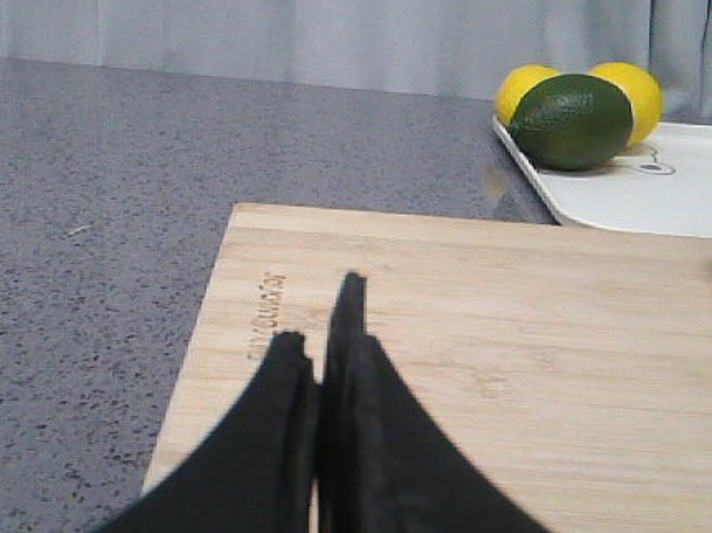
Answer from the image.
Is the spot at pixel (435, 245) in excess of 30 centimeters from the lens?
Yes
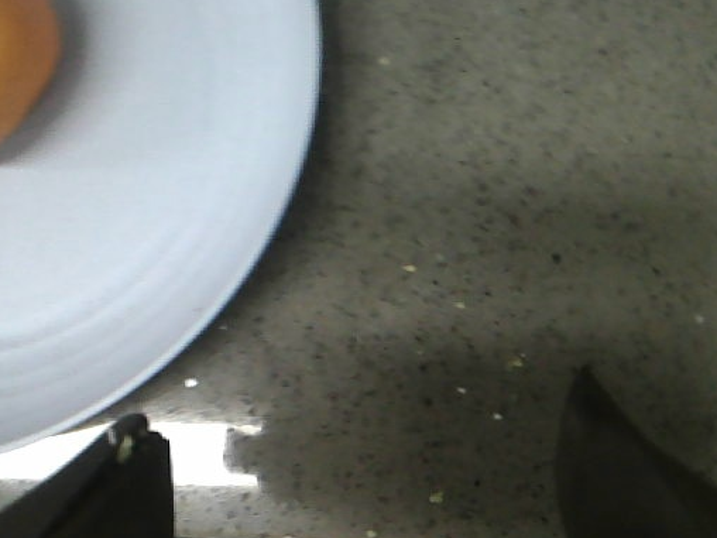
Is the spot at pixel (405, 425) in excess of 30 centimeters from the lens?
No
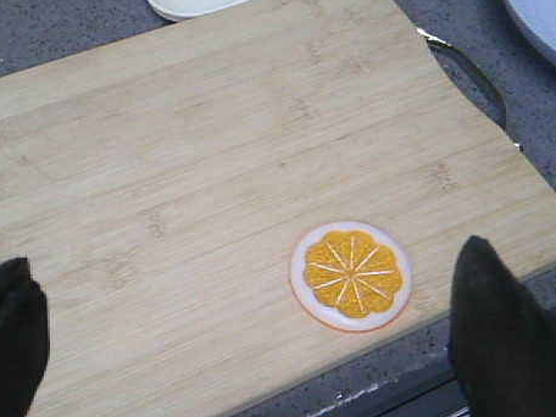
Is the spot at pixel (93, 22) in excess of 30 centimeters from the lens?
Yes
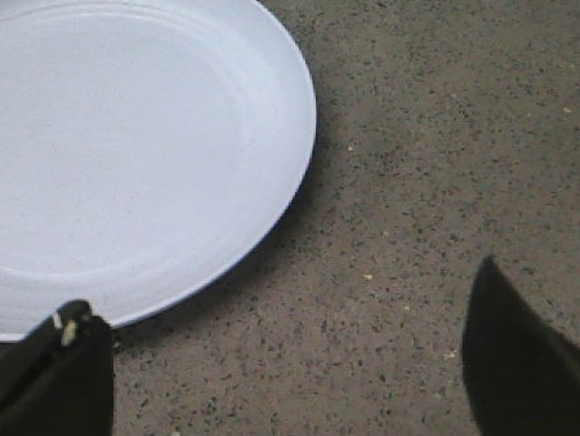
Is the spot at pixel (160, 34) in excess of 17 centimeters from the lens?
Yes
